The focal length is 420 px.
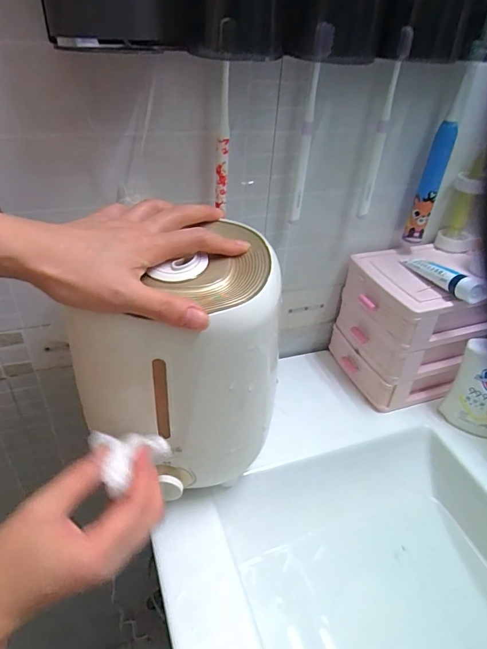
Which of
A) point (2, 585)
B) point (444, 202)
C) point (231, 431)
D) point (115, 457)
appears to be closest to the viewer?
point (2, 585)

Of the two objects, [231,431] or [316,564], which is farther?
[316,564]

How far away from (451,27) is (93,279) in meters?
0.360

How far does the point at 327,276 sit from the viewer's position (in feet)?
1.795

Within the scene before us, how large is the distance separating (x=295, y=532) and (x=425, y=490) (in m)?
0.165

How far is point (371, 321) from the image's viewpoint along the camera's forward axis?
1.632ft

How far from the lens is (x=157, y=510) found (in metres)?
0.297

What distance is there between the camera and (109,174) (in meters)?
0.384

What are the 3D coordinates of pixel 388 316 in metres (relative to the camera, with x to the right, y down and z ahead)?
(0.162, -0.009, 0.470)

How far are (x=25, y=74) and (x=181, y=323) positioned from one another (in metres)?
0.239

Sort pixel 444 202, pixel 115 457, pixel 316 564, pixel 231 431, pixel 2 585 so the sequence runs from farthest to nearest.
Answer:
1. pixel 444 202
2. pixel 316 564
3. pixel 231 431
4. pixel 115 457
5. pixel 2 585

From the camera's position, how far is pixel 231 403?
322mm

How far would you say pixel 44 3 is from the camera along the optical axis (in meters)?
0.297

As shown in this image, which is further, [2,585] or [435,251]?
[435,251]

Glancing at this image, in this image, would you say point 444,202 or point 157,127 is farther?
point 444,202

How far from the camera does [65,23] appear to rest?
314 millimetres

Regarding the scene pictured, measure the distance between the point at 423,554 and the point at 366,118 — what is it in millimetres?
471

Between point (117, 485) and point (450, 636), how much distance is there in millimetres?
384

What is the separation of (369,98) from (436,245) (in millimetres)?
230

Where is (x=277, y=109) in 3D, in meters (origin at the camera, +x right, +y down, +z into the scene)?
(0.032, -0.203, 0.397)

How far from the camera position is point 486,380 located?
1.492 ft

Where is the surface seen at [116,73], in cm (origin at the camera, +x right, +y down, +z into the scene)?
(-10.3, -20.3, 33.9)

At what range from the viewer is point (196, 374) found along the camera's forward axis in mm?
300
